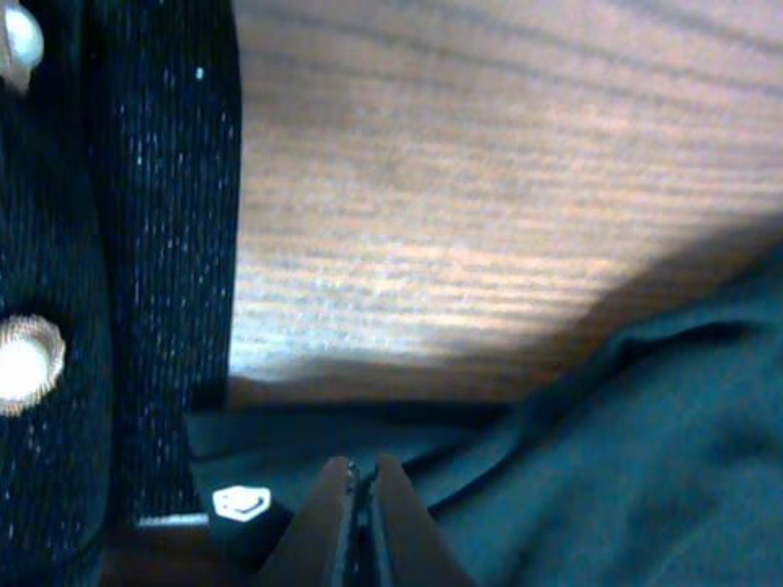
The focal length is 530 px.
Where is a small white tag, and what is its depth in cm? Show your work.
Pixel: (242, 503)
Opposite edges: (214, 503), (269, 503)
Apparent size = 269 - 214 = 55 px
Physical size ≈ 1.9 cm
Distance from the camera = focal length · physical size / apparent size = 530 · 1.9 / 55 = 18.3 cm
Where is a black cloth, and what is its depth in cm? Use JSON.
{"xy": [43, 203], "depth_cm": 11.9}
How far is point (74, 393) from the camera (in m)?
0.133
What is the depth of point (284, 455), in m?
0.176
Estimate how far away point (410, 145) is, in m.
0.182
